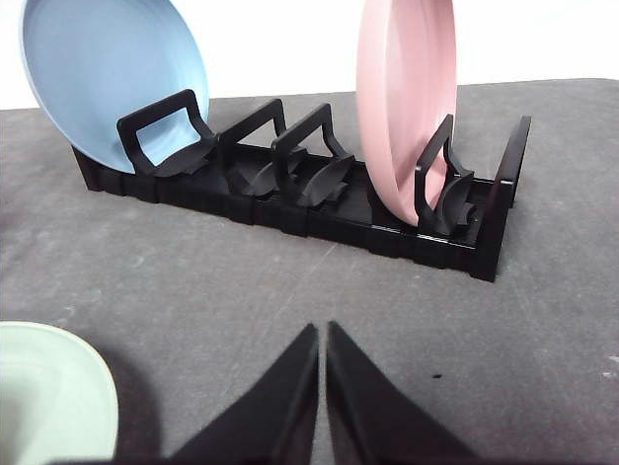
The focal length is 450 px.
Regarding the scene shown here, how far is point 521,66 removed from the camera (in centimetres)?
67.1

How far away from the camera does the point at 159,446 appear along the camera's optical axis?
0.747 feet

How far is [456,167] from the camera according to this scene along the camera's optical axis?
0.390 m

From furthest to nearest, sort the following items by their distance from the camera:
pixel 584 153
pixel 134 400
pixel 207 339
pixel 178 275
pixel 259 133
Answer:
pixel 259 133
pixel 584 153
pixel 178 275
pixel 207 339
pixel 134 400

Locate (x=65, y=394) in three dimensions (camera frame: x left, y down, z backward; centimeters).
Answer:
(13.2, 8.8, -24.8)

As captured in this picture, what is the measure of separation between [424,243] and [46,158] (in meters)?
0.470

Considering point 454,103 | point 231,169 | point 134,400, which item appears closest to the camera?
point 134,400

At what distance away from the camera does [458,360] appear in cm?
25.8

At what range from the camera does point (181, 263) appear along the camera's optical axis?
1.168ft

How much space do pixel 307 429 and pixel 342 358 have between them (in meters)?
0.017

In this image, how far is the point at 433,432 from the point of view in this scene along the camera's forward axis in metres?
0.073

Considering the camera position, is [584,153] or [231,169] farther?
[584,153]

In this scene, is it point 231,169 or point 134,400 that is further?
point 231,169

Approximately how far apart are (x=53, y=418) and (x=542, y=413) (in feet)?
0.832

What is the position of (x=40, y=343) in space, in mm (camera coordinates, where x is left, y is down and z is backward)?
(156, 64, -265)

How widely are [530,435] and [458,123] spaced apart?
0.423 m

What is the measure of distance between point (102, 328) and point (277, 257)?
131 millimetres

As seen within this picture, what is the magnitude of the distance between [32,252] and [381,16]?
13.10 inches

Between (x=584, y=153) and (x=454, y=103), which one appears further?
(x=584, y=153)

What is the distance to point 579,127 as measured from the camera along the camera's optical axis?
0.524 meters

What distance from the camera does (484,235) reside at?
300 millimetres

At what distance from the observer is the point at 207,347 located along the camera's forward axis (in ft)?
0.920

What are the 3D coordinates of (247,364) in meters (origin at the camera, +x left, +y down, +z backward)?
(0.037, 0.079, -0.267)
